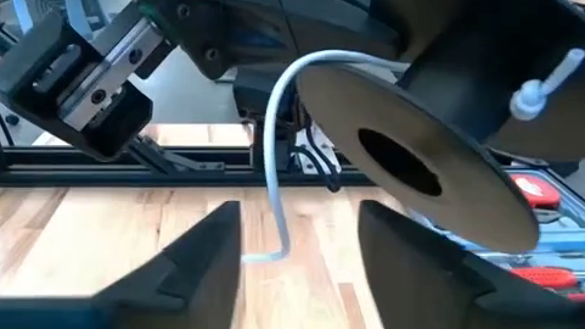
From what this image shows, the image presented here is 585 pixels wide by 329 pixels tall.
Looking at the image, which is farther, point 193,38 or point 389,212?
point 193,38

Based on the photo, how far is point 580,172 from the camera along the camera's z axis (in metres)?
2.376

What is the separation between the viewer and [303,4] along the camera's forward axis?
0.120 metres

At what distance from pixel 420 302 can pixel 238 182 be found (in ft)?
1.479

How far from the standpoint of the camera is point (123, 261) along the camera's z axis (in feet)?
1.275

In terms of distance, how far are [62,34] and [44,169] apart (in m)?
0.442

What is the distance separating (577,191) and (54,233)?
641 mm

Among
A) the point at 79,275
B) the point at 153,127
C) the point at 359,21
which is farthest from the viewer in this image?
the point at 153,127

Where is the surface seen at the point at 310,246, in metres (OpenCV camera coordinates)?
(0.019, 0.089, 0.430)

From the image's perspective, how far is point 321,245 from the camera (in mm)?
432

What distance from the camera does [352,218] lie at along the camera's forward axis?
477mm

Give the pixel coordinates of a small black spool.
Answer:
(462,95)

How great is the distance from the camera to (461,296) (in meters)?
0.063

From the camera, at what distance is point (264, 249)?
42.1 cm

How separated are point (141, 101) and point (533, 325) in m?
0.160

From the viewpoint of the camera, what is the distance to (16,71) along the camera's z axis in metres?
0.132

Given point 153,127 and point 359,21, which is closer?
point 359,21

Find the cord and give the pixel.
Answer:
(270, 169)

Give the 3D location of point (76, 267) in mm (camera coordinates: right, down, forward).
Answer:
(-216, 103, 375)
